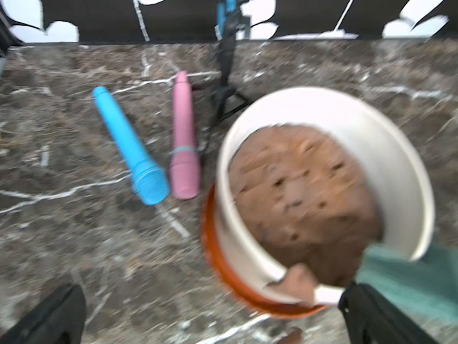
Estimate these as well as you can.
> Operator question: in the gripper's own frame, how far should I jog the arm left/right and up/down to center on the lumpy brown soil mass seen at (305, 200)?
right: 4 inches, down: 4 inches
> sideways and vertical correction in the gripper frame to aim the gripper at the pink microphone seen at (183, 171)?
left: 2 inches, down: 5 inches
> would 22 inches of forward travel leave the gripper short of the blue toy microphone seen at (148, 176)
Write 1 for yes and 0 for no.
0
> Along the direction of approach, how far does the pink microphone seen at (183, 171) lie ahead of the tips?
11 inches
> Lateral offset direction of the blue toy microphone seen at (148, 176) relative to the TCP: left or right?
left
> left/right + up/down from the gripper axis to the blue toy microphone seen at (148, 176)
left: 4 inches, down: 5 inches
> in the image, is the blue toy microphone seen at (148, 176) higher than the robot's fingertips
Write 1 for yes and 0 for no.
1
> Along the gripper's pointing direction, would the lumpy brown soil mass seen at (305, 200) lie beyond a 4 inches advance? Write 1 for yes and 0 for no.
1
